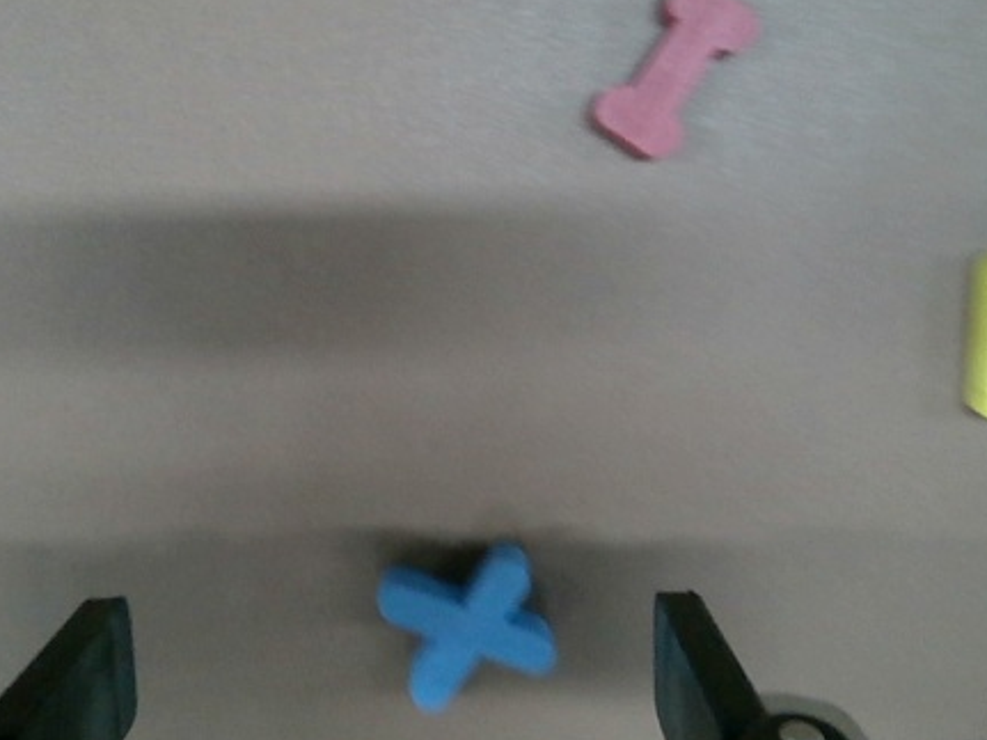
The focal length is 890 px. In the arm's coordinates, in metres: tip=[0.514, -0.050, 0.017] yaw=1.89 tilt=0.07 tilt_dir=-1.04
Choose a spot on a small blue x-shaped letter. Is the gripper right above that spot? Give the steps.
Small blue x-shaped letter: at (477, 622)
Spot straight below the gripper: (406, 567)
Error right in the image ≈ 0.015 m
Error up in the image ≈ -0.010 m
Image right, in the arm's axes = (cos(yaw), sin(yaw)) = (cos(1.89), sin(1.89)) = (-0.314, 0.949)
Image up, in the arm's axes = (-sin(yaw), cos(yaw)) = (-0.949, -0.314)
Move = error right · image right + error up · image up = 0.015 · (-0.314, 0.949) + (-0.010) · (-0.949, -0.314) = (0.005, 0.017) m
New position = tip + move = (0.514, -0.050) + (0.005, 0.017) = (0.519, -0.033) m
Distance to move = √(0.005² + 0.017²) = 0.018 m
Lined up (within 0.02 m)? 0.018 < 0.02, so yes
